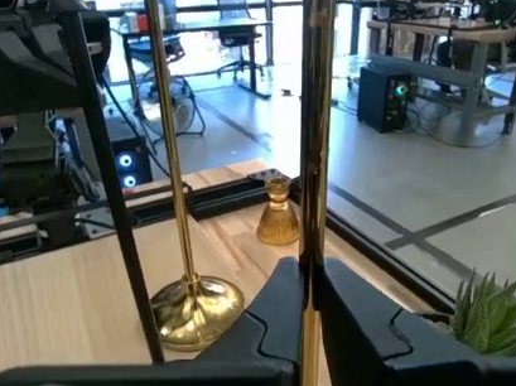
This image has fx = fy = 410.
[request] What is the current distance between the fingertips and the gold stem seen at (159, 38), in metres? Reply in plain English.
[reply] From the fingertips, the distance to the gold stem seen at (159, 38) comes to 0.148 m.
